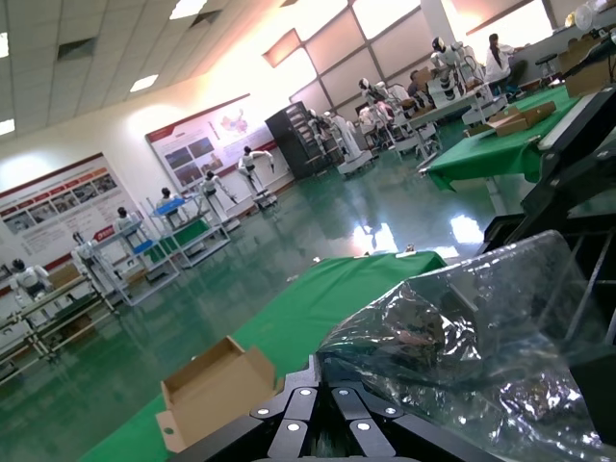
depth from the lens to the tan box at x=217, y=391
~1.00 m
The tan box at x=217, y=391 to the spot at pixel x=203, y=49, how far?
~7.87 m
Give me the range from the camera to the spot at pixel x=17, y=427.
~4.00 m
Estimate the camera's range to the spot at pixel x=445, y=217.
~3.58 m
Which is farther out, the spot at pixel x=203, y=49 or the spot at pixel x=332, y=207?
the spot at pixel x=203, y=49
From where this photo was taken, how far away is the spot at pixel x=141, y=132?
~7.93 m
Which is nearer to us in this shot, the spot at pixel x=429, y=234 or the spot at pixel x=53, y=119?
the spot at pixel x=429, y=234
